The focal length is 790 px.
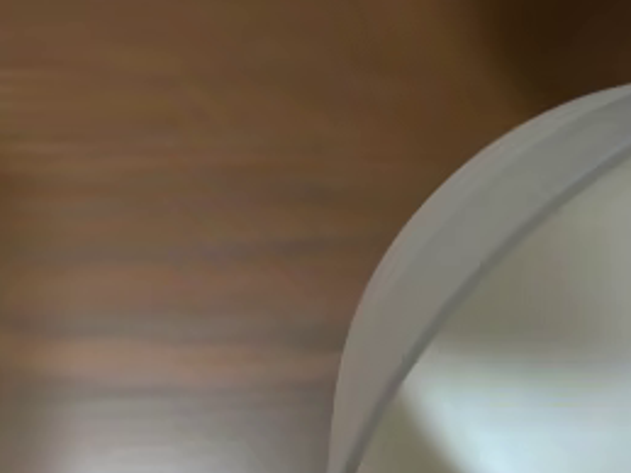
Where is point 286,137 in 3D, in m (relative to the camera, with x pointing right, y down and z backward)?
(-0.010, -0.033, -0.268)

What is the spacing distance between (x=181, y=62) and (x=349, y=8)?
0.059 meters

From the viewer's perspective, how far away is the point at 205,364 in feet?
0.901

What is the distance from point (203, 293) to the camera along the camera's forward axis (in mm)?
273

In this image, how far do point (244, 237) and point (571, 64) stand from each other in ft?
0.405

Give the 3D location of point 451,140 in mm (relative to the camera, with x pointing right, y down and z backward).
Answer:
(46, -32, -266)

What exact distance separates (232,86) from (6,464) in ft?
0.511

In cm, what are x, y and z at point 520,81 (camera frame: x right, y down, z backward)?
(6.8, -5.1, -26.4)

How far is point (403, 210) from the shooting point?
10.56 inches

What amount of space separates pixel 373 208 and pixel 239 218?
0.046m

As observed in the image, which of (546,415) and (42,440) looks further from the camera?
(42,440)

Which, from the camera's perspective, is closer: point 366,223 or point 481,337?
point 481,337

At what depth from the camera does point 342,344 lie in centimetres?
27.3

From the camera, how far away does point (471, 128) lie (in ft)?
0.870

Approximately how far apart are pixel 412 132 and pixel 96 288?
0.121 meters

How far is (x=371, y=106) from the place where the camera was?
0.266m

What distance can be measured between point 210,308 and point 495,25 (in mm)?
135

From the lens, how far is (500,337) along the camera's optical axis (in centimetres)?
14.0

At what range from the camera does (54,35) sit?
10.54 inches

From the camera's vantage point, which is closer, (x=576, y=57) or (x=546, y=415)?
(x=546, y=415)

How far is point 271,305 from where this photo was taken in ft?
0.893
